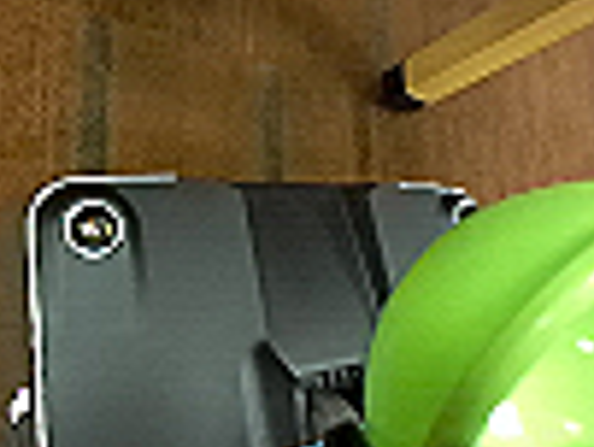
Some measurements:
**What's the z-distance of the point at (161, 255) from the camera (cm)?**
54.0

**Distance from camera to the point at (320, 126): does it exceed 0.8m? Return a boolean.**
true

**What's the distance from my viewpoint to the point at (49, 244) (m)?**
0.486

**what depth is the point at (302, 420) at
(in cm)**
54.0

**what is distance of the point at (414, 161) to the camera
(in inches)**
47.6

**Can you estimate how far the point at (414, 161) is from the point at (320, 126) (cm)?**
26.1

